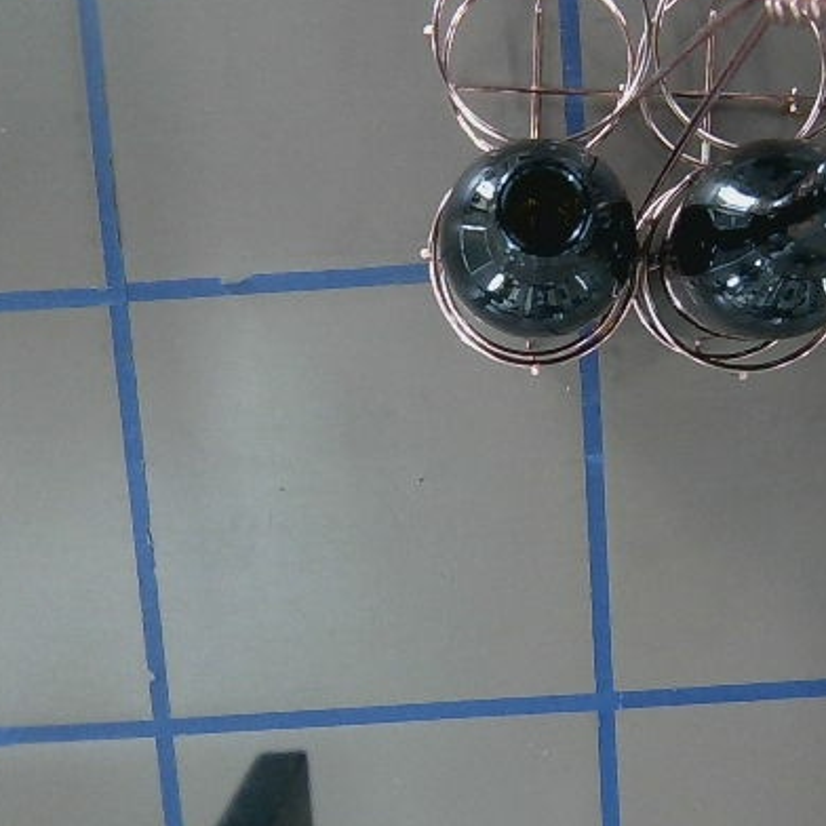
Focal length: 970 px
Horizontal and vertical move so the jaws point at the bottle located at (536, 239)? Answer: 1.1 centimetres left and 9.3 centimetres up.
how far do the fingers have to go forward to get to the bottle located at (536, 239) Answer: 10.2 centimetres.
